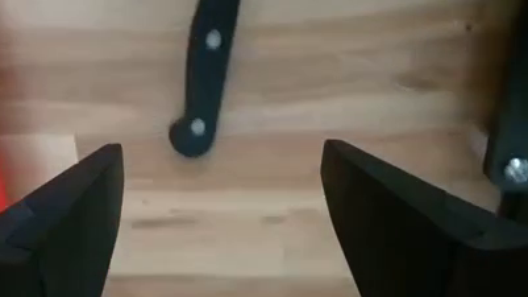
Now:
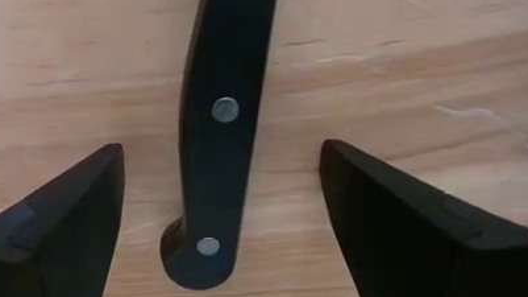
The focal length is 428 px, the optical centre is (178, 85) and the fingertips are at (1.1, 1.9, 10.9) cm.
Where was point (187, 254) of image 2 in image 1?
[184, 133]
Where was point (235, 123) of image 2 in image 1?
[218, 51]
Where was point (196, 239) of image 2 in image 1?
[191, 121]
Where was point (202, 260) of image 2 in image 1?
[193, 136]
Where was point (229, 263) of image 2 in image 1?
[210, 140]
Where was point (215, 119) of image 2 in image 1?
[207, 43]
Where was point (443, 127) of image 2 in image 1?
[340, 68]
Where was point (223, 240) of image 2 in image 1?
[207, 124]
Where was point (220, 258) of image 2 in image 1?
[204, 137]
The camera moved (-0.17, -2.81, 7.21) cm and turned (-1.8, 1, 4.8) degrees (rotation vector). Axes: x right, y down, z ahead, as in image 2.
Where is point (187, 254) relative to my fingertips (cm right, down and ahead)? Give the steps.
Match in image 1: (184, 133)
Lens distortion: small
With the camera's turn undone = (184, 133) rotated by (1.8, -1, -4.8) degrees = (180, 119)
Shift in y = 119 - 254 = -135 px
Pixels from centre = 119 - 85 = 34 px
Depth = (focal length * move down - pixels from centre * move ahead) / shift = (428 * (-2.81) - 34 * 7.21) / (-135) = (-1202.68 - 245.14) / (-135) = -1447.82 / (-135) = 10.7 cm
Right of the camera = (x - centre x) * depth / focal length = (187 - 178) * 10.7 / 428 = 0.2 cm
Down from the camera = (y - centre y) * depth / focal length = (254 - 85) * 10.7 / 428 = 4.2 cm
Offset = (right, down, depth) - fingertips = (0.2, 4.2, 10.7) - (1.1, 1.9, 10.9) = (-0.9, 2.3, -0.2) cm
Between the fingers? no
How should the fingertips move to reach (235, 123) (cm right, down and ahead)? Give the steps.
Match in image 1: (218, 51)
Lens distortion: small
With the camera's turn undone = (218, 51) rotated by (1.8, -1, -4.8) degrees = (207, 35)
Shift in y = 35 - 123 = -88 px
Pixels from centre = 35 - 85 = -50 px
Depth = (focal length * move down - pixels from centre * move ahead) / shift = (428 * (-2.81) - (-50) * 7.21) / (-88) = (-1202.68 - (-360.5)) / (-88) = -842.18 / (-88) = 9.6 cm
Right of the camera = (x - centre x) * depth / focal length = (235 - 178) * 9.6 / 428 = 1.3 cm
Down from the camera = (y - centre y) * depth / focal length = (123 - 85) * 9.6 / 428 = 0.9 cm
Offset = (right, down, depth) - fingertips = (1.3, 0.9, 9.6) - (1.1, 1.9, 10.9) = (0.2, -1.0, -1.3) cm
Between the fingers? maybe
